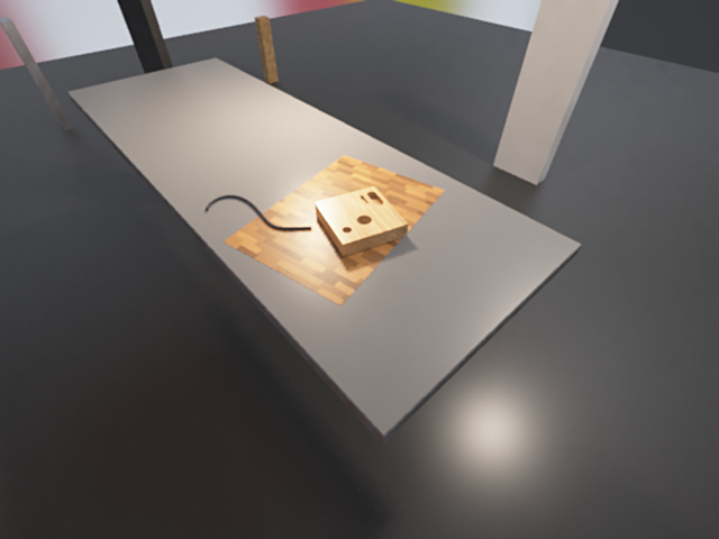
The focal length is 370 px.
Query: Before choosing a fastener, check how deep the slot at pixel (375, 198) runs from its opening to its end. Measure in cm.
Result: 1.3 cm
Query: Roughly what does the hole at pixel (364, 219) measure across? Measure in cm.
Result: 2.9 cm
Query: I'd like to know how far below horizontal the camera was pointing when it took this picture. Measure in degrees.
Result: 46°
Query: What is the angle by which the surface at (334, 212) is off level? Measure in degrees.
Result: 0°
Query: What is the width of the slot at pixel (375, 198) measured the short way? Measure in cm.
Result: 2.1 cm
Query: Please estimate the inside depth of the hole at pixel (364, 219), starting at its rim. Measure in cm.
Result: 2.1 cm
